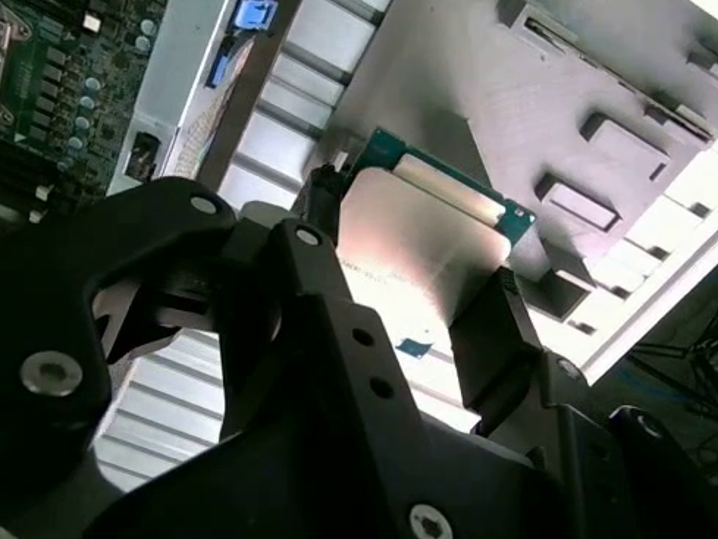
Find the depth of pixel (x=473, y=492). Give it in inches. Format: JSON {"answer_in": 3.2}
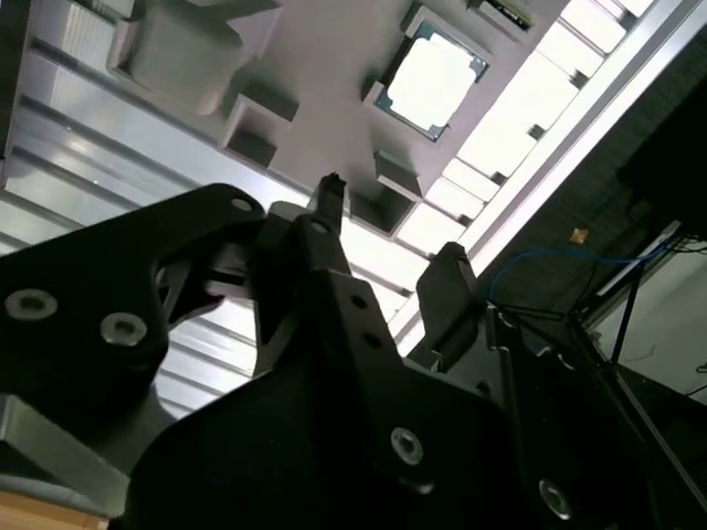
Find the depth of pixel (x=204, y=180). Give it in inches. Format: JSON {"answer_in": 12.6}
